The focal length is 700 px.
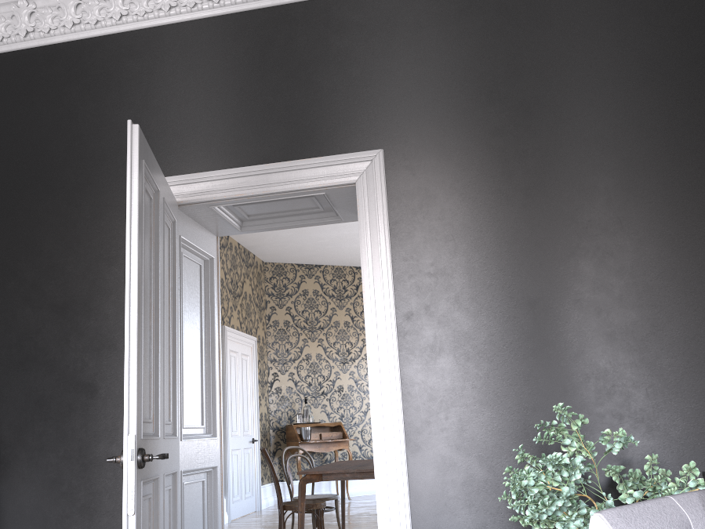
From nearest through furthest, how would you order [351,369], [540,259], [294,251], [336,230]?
[540,259] → [336,230] → [294,251] → [351,369]

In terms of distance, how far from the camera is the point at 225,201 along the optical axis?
395 cm

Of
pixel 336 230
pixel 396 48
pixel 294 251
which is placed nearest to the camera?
pixel 396 48

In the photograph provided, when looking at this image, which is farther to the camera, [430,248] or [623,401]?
[430,248]

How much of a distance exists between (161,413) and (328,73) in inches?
81.9

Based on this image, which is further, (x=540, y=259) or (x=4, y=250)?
(x=4, y=250)

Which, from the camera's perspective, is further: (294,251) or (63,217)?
(294,251)

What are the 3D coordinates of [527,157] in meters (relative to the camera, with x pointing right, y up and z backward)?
(0.91, 0.56, -3.65)

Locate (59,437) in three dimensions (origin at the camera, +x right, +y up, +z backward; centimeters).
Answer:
(-161, -95, -377)

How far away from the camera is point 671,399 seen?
3271 mm

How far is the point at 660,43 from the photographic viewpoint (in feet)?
12.0

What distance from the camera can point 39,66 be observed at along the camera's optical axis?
14.2ft

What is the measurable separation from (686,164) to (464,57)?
1273 mm

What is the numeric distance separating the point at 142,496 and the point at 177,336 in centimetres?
118

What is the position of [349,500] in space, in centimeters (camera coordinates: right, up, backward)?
(-5, -368, -1077)

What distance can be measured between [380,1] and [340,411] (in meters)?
8.60

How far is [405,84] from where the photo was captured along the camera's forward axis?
3.87 metres

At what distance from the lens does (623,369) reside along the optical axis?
131 inches

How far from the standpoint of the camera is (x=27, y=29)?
171 inches

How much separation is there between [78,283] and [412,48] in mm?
2316

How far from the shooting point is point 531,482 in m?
2.45

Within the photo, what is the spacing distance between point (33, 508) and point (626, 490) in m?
2.99

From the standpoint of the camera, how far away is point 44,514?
3.69 meters
